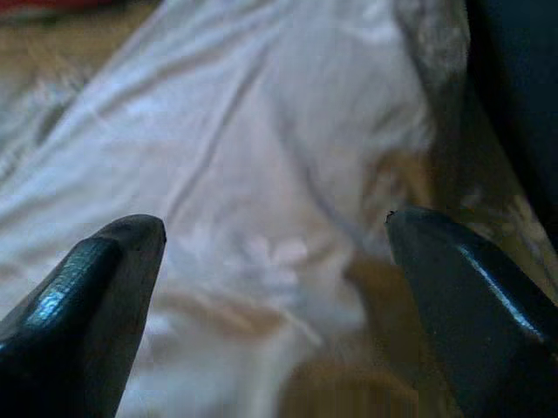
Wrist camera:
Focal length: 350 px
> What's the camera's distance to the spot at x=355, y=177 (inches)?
7.5
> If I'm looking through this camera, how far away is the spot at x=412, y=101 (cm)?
21.3
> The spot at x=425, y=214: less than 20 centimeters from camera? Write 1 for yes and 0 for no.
1
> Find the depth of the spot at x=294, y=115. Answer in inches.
8.5
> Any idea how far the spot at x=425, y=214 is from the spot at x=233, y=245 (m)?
0.110
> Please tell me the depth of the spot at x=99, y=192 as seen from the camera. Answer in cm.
22.0
